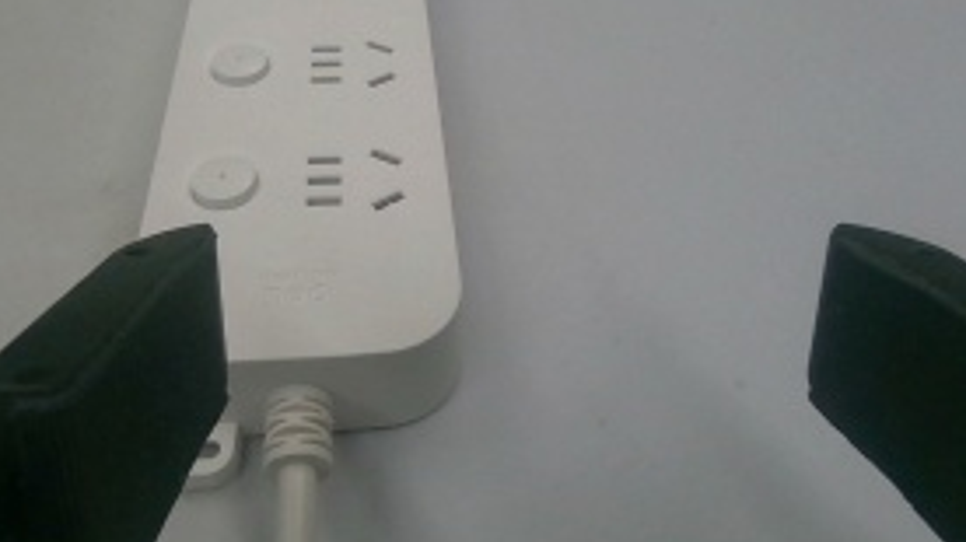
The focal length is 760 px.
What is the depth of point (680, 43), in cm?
27.1
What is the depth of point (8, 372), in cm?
6.5
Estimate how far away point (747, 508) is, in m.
0.16
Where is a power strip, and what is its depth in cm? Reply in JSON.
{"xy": [302, 141], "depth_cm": 18.1}
